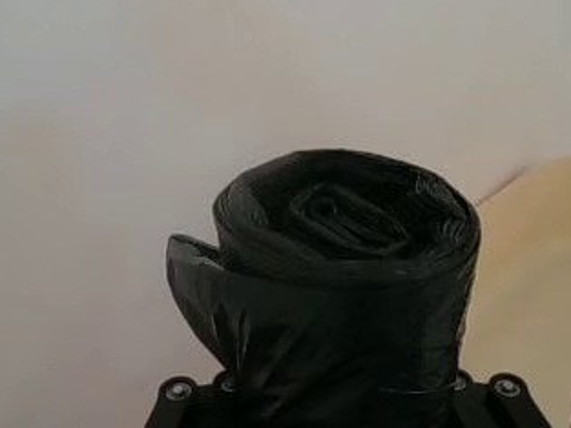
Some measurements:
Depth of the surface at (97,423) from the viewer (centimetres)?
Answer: 28.7 cm.
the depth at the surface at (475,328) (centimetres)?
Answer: 51.9 cm.
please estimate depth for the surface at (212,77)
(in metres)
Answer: 0.287 m.
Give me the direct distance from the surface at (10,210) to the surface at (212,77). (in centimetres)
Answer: 9.5 cm.
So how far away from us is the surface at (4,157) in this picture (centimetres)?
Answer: 22.8 cm.
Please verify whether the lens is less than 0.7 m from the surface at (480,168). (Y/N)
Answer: Y.
